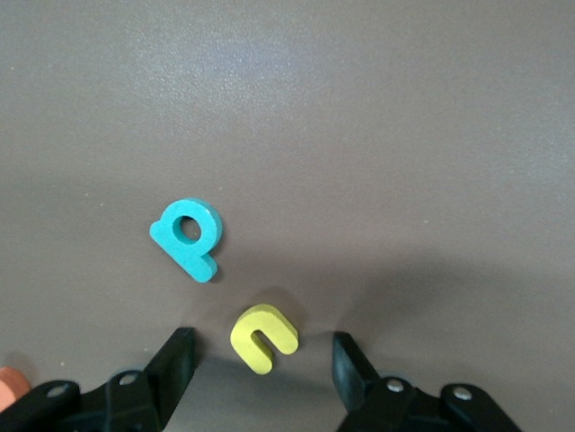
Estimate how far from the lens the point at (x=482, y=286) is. Close to 5.6 inches.
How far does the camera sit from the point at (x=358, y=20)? Its depth is about 5.3 inches.
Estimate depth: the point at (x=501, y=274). The point at (x=501, y=274) sits about 5.6 inches away.
